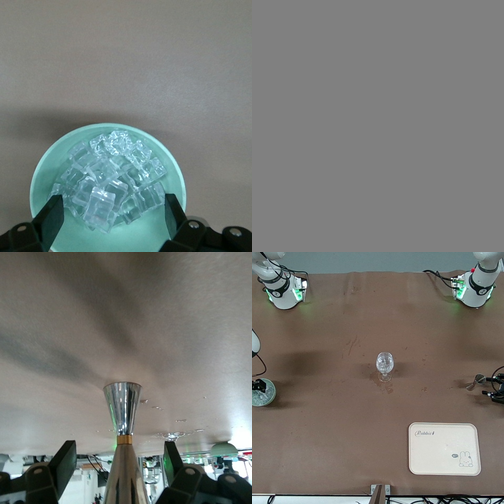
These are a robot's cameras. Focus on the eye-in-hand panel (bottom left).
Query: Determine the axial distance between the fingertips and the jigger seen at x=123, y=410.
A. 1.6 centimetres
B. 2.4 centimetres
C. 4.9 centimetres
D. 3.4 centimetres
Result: D. 3.4 centimetres
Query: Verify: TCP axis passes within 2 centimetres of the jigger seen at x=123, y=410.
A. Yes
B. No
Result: B. No
